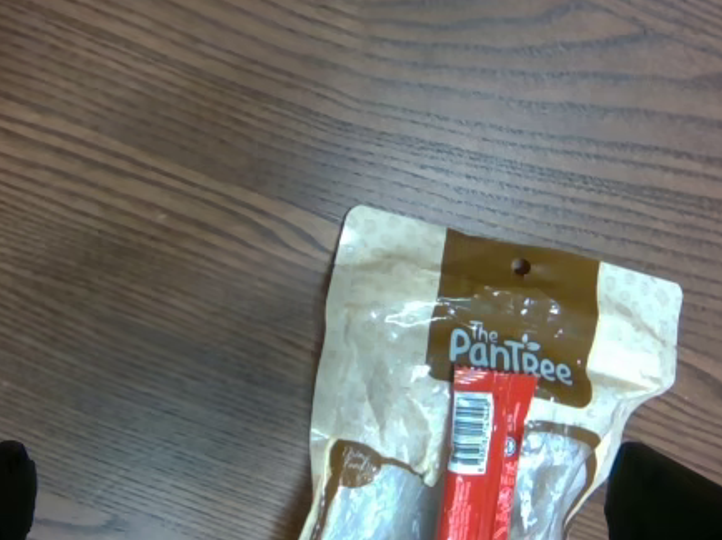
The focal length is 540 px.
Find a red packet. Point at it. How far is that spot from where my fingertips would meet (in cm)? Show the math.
Where the fingertips would meet: at (307, 472), depth ≈ 9.5 cm
Red packet: at (489, 394), depth ≈ 21.3 cm
Ahead = object depth - fingertip depth = 21.3 - 9.5 = 11.8 cm
Right of the fingertips ≈ 7.1 cm
Down from the fingertips ≈ 1.1 cm
Distance = √(ahead² + right² + down²) = √(11.8² + 7.1² + 1.1²) = 13.8 cm
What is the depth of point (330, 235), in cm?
23.3
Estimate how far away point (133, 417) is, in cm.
24.2
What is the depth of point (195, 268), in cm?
23.4
